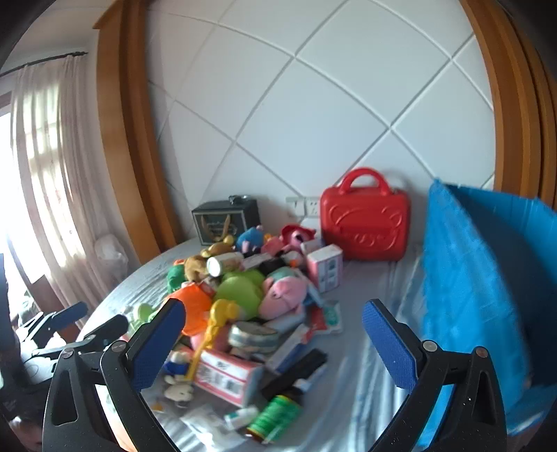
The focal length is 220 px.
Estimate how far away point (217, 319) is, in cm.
39.9
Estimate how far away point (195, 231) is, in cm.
111.2
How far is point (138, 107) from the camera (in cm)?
74.6
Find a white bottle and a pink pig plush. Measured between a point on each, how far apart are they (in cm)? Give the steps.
White bottle: at (240, 418), depth ≈ 27.0 cm
Pink pig plush: at (287, 294), depth ≈ 45.8 cm
Difference in the image plane ≈ 20.6 cm
Depth difference = 45.8 - 27.0 = 18.8 cm
Straight-line distance = sqrt(difference in the image plane^2 + depth difference^2) = sqrt(20.6^2 + 18.8^2) = 27.9 cm
